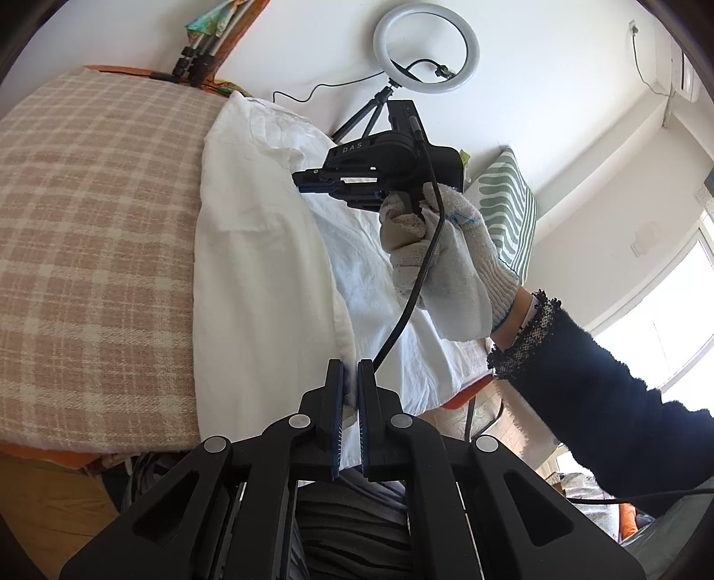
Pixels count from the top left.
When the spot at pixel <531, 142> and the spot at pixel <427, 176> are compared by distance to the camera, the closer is the spot at pixel <427, 176>.
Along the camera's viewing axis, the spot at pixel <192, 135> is 10.2 in out.
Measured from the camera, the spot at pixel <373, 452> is 2.7 in away.
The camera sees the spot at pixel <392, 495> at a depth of 8.7 in.
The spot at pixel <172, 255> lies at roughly 6.6 in from the camera.
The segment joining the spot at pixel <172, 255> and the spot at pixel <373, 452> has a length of 7.3 in.
